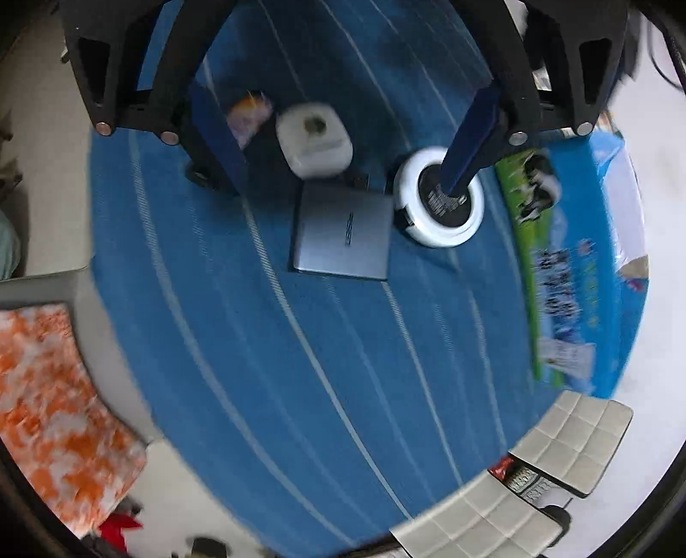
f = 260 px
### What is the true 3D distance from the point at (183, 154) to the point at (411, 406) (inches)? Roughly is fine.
About 10 in.

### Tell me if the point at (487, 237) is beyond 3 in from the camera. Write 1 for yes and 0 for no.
1

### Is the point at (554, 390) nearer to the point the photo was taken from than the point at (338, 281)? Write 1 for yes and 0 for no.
0

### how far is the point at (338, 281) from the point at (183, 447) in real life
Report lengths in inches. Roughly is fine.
6 in

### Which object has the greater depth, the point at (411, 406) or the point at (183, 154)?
The point at (411, 406) is the more distant one.

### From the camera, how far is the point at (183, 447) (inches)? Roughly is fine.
5 in.

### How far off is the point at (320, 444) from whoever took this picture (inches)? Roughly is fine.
The depth is 6 in.

